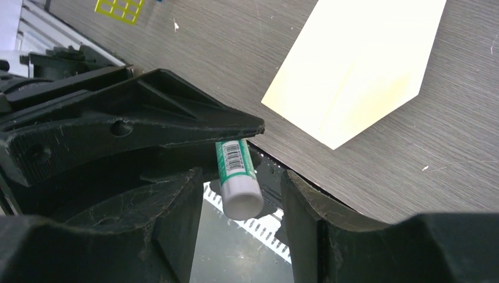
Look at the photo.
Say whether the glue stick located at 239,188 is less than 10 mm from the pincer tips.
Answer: no
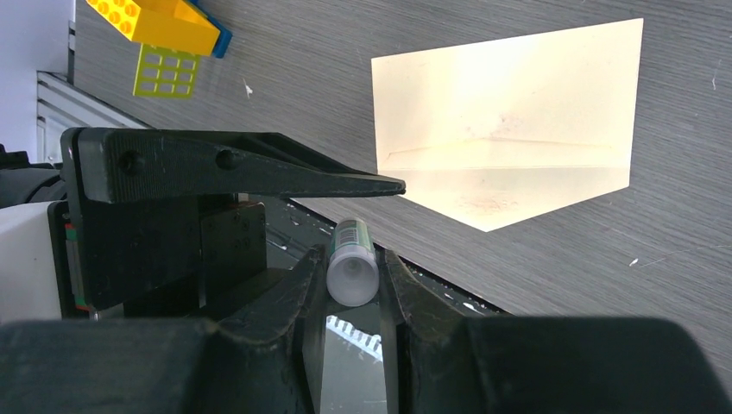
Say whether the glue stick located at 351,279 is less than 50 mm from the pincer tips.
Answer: yes
